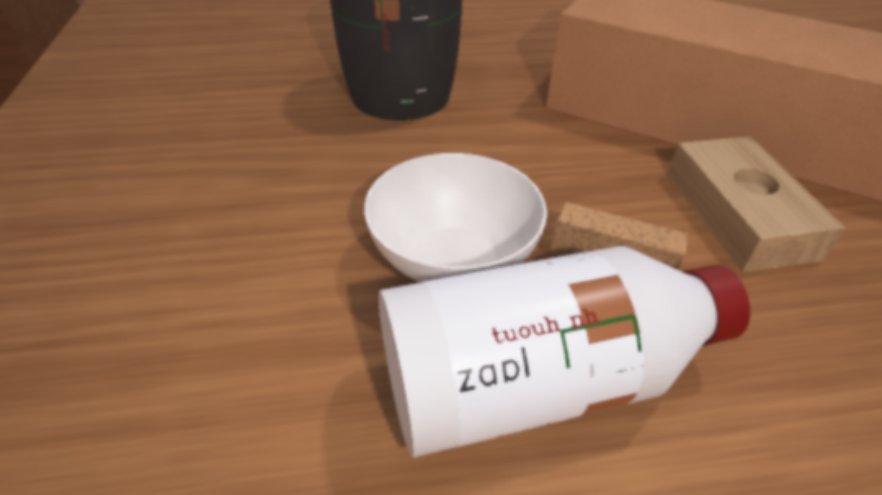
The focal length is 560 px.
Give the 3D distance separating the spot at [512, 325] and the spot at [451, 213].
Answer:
about 124 mm
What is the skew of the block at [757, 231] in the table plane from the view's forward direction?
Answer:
about 11 deg
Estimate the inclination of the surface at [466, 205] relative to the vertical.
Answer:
about 41 deg
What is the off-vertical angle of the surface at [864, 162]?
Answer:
about 0 deg
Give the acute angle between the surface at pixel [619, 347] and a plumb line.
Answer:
about 41 deg
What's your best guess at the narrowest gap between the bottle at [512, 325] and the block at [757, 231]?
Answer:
about 51 mm
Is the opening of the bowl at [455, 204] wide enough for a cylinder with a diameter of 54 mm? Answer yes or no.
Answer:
yes
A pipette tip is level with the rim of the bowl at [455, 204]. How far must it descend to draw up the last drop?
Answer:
about 31 mm
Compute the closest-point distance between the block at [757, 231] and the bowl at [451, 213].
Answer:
about 97 mm
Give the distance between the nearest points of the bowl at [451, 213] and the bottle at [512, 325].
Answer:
about 8 mm
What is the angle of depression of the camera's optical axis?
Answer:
about 43 deg
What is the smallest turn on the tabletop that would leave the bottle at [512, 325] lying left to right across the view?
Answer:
about 15 deg
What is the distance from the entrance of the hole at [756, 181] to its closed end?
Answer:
about 7 mm
